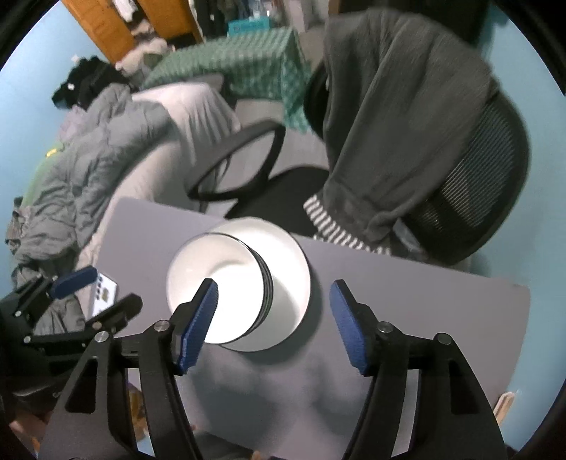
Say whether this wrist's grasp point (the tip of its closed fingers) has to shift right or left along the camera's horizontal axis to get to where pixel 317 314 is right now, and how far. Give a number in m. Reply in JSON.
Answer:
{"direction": "right", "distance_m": 0.055}

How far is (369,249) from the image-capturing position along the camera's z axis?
0.449 meters

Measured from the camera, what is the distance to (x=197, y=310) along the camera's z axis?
0.296 feet

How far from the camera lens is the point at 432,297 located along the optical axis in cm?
24.4

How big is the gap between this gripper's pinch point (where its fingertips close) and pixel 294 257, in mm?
131

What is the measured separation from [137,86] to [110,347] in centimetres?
182.4

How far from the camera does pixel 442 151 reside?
235mm

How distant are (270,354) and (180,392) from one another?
180 mm

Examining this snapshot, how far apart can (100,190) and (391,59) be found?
95.7 cm

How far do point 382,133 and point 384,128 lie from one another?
0.035ft

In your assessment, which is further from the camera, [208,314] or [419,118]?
[419,118]

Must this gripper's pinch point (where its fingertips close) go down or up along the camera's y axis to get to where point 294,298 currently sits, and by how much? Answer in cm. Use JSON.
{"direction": "down", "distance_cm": 4.2}

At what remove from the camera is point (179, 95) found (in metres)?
0.792

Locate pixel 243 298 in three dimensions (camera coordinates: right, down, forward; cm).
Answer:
(-3.0, 6.4, 19.4)

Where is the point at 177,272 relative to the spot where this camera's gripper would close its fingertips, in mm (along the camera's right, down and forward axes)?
(-109, 11, 91)

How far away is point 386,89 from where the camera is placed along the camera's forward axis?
243mm

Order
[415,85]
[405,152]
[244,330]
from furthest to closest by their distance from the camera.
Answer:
[405,152] > [415,85] > [244,330]

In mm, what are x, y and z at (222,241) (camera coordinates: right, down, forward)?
(-51, 11, 207)

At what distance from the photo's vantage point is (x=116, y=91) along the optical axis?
85.1 centimetres

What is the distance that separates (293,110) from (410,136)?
1.020 metres

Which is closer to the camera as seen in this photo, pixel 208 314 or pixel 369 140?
pixel 208 314

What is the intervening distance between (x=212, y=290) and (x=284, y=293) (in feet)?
0.486

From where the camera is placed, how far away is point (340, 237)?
48.0 centimetres

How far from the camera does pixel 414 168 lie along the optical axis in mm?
298

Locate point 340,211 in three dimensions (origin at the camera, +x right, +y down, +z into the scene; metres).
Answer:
(0.153, -0.043, 0.497)

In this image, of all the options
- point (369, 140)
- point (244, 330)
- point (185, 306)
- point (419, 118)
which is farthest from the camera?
point (369, 140)
